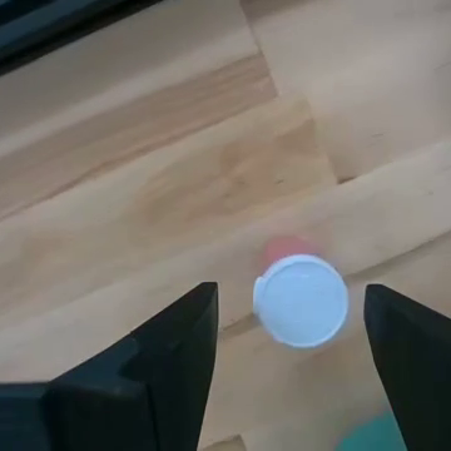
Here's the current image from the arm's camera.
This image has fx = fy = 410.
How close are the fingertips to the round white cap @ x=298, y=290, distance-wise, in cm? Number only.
0.4

